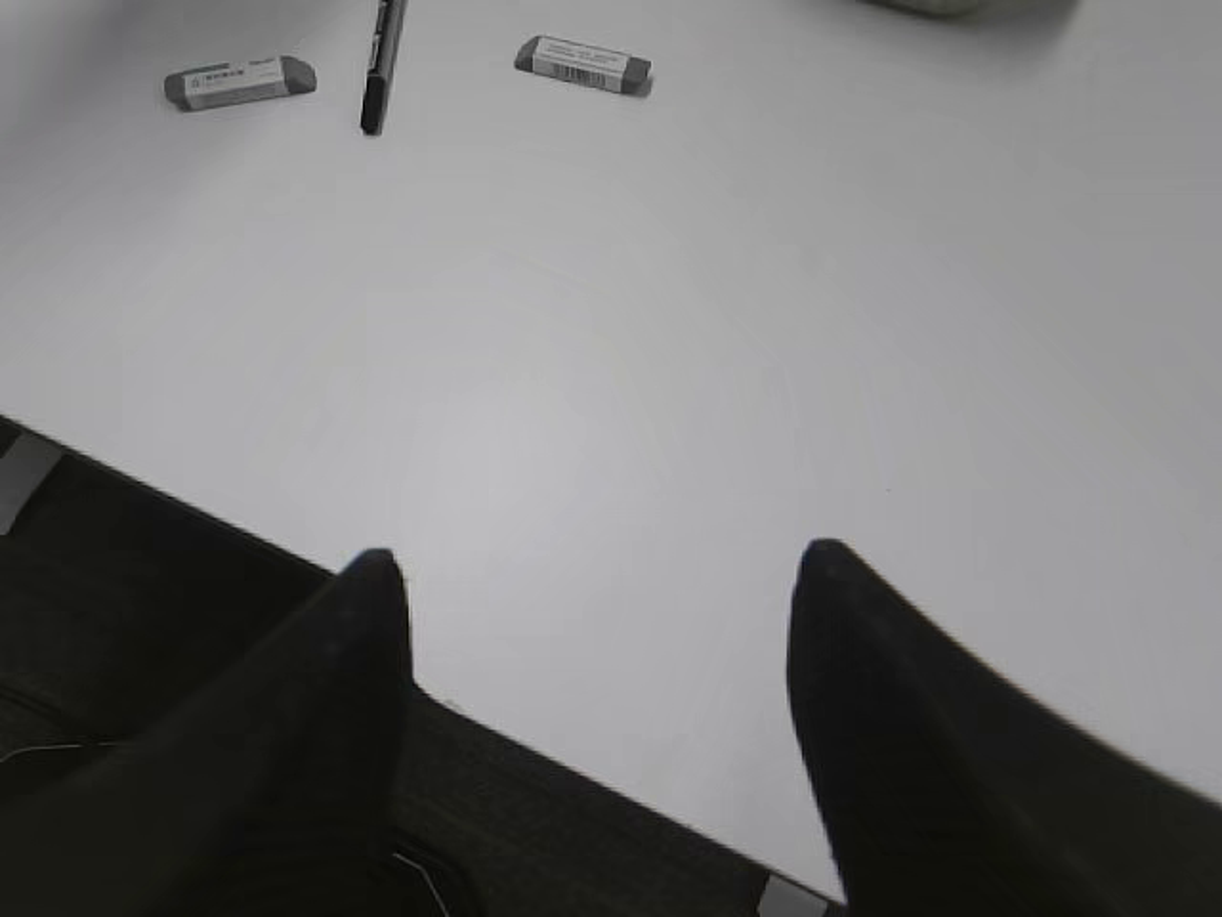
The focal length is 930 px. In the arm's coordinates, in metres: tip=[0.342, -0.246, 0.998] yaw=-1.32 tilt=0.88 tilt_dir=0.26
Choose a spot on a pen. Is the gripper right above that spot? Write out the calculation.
Pen: pixel (388, 52)
Going straight down, the gripper lands at: (608, 777)
Offset right in the image: about -0.099 m
Offset up in the image: about 0.325 m
Image right, in the arm's axes = (cos(yaw), sin(yaw)) = (cos(-1.32), sin(-1.32)) = (0.248, -0.969)
Image up, in the arm's axes = (-sin(yaw), cos(yaw)) = (0.969, 0.248)
Move = offset right * image right + offset up * image up = -0.099 * (0.248, -0.969) + 0.325 * (0.969, 0.248) = (0.290, 0.177) m
New position = tip + move = (0.342, -0.246) + (0.290, 0.177) = (0.632, -0.069) m
Length of the move = sqrt(0.290^2 + 0.177^2) = 0.340 m
Lined up (within 0.02 m)? 0.340 >= 0.02, so no
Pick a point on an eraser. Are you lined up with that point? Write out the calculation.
Eraser: pixel (558, 58)
Going straight down, the gripper lands at: (608, 777)
Offset right in the image: about -0.018 m
Offset up in the image: about 0.316 m
Image right, in the arm's axes = (cos(yaw), sin(yaw)) = (cos(-1.32), sin(-1.32)) = (0.248, -0.969)
Image up, in the arm's axes = (-sin(yaw), cos(yaw)) = (0.969, 0.248)
Move = offset right * image right + offset up * image up = -0.018 * (0.248, -0.969) + 0.316 * (0.969, 0.248) = (0.302, 0.096) m
New position = tip + move = (0.342, -0.246) + (0.302, 0.096) = (0.644, -0.150) m
Length of the move = sqrt(0.302^2 + 0.096^2) = 0.317 m
Lined up (within 0.02 m)? 0.317 >= 0.02, so no
